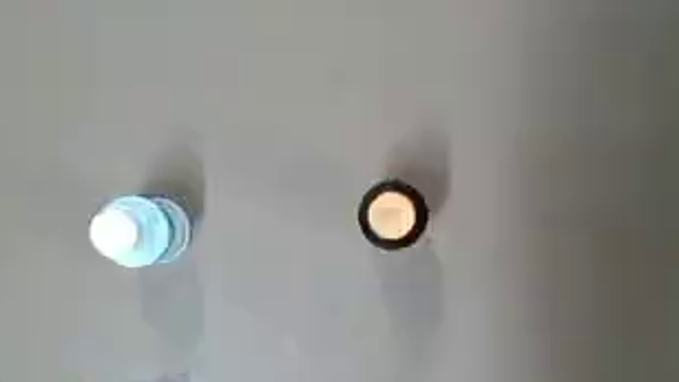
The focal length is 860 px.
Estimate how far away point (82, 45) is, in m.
0.602
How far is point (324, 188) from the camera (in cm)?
61.5
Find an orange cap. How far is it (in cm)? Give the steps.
Pixel: (394, 213)
Endpoints: (359, 215), (427, 215)
Apparent size = 427 - 359 = 68 px
Physical size: about 4.3 cm
Depth = focal length * physical size / apparent size = 860 * 4.3 / 68 = 54.4 cm
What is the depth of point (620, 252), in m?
0.622
